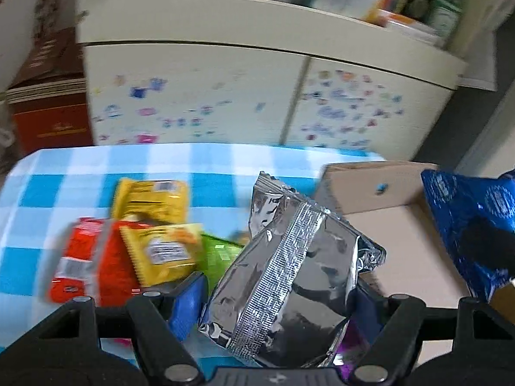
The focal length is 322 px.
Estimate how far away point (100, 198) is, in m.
0.332
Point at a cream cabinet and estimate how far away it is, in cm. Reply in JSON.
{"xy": [266, 90], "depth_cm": 39.1}
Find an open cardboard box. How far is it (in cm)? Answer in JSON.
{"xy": [373, 190], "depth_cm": 37.9}
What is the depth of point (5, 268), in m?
0.243
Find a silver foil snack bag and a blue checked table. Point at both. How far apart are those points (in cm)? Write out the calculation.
Silver foil snack bag: pixel (287, 289), depth ≈ 12.4 cm
Blue checked table: pixel (41, 185), depth ≈ 32.1 cm
Offset across the image ≈ 30.3 cm
Depth offset = 32.1 - 12.4 = 19.7 cm
Distance = √(offset across the image² + depth offset²) = √(30.3² + 19.7²) = 36.1 cm
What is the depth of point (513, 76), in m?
0.400
